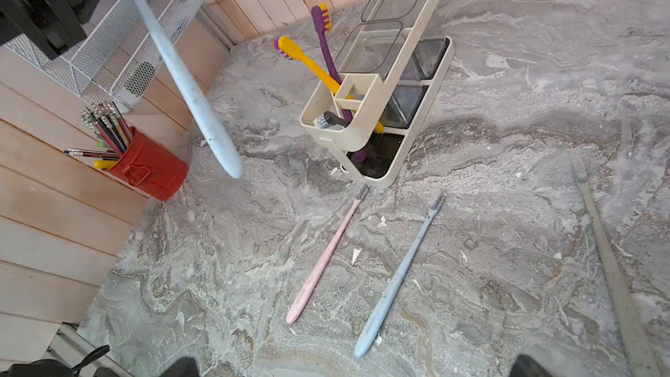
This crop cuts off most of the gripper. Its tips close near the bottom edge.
How far should you strafe to line up with the blue toothbrush at [372, 327] (centimetres)? 1.5 cm to the right, more or less.
depth from camera for the pink toothbrush at [315, 275]
In centimetres, please. Roughly 40.0 cm.
How far ahead along the tool axis is the blue toothbrush at [372, 327] from the TCP (centimetres)? 18.1 cm forward.
Find the left/right offset of the pink toothbrush at [315, 275] relative to the tips of the gripper. In centimetres, please. That's 5.4 cm to the left.
